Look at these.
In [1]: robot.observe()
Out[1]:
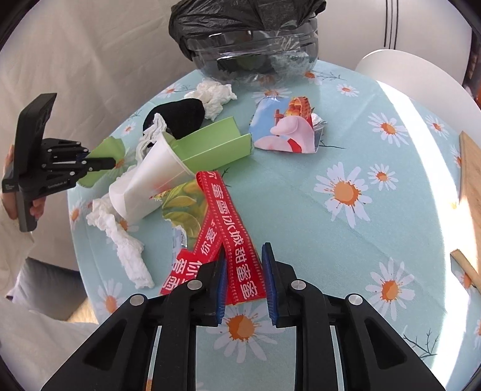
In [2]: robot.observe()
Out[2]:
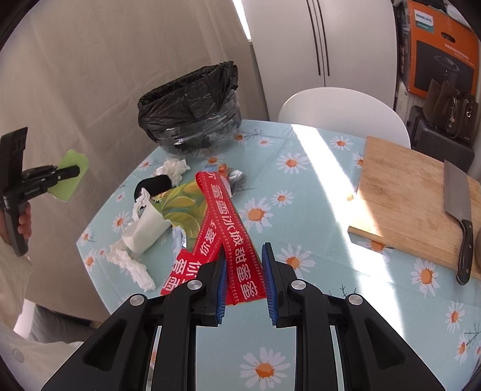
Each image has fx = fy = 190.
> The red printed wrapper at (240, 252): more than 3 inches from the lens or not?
yes
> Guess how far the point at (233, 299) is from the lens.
4.1 inches
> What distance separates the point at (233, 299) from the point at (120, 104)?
31.2 inches
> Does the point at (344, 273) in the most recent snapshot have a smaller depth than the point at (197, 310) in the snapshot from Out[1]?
no
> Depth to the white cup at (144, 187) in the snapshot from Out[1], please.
6.2 inches
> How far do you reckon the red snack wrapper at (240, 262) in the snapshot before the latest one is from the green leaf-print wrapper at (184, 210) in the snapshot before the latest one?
2.7 inches
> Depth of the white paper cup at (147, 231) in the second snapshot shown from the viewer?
11.3 inches
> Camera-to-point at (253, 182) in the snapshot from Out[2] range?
14.2 inches
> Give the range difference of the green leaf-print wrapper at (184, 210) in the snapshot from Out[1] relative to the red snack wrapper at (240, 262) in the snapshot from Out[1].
1.7 inches
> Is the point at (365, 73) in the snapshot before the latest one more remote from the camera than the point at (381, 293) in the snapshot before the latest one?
yes
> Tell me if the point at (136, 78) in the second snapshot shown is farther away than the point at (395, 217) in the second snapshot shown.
yes
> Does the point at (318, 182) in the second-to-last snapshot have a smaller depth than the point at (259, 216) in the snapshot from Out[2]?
yes
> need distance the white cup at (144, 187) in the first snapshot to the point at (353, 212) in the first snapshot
7.6 inches
